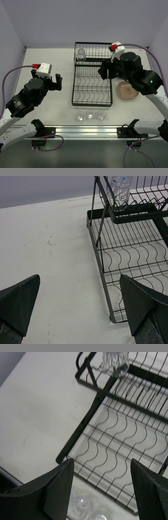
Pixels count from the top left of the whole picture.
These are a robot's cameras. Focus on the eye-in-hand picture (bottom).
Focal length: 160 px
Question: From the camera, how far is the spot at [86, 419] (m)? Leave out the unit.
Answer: 0.507

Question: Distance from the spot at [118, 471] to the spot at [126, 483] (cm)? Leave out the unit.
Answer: 4.5

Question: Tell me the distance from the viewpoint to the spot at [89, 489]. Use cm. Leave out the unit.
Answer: 49.9

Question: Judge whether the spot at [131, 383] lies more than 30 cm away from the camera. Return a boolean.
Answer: true

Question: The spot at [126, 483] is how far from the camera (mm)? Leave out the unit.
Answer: 464

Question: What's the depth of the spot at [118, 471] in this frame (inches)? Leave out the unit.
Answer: 18.9

